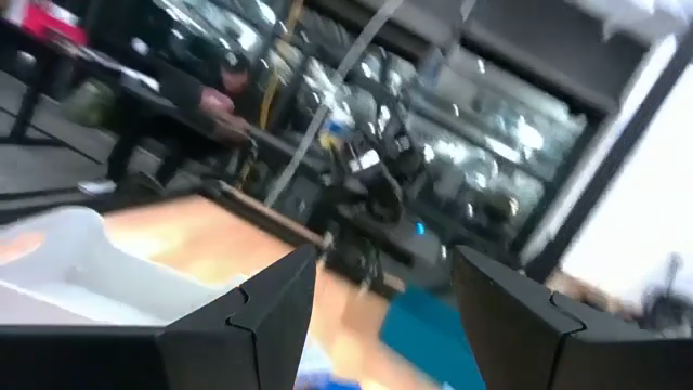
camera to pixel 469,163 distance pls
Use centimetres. About 345.1 centimetres
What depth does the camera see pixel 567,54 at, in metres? About 2.958 metres
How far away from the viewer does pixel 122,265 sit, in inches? About 14.0 inches
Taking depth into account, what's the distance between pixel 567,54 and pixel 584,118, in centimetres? About 65.0 centimetres
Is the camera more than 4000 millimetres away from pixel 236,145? No
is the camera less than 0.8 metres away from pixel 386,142 Yes
